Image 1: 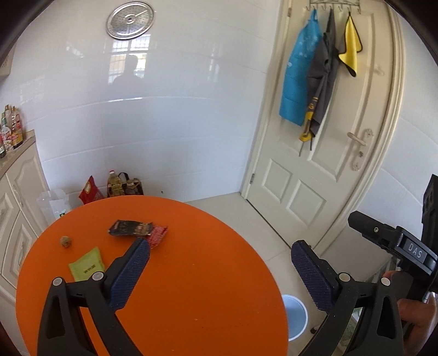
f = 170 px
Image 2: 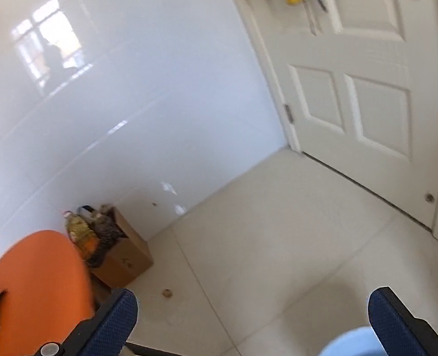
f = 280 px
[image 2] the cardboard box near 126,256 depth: 46.6 inches.
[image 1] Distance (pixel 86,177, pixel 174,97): 32.6 inches.
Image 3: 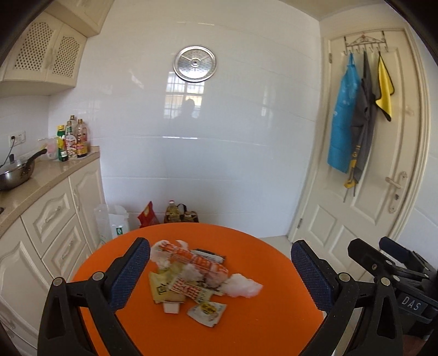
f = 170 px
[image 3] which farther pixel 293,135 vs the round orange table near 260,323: Pixel 293,135.
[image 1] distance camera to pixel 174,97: 35.6 inches.
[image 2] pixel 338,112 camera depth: 39.0 inches.
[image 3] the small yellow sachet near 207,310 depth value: 10.0 inches.
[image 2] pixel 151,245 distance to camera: 55.4 inches.
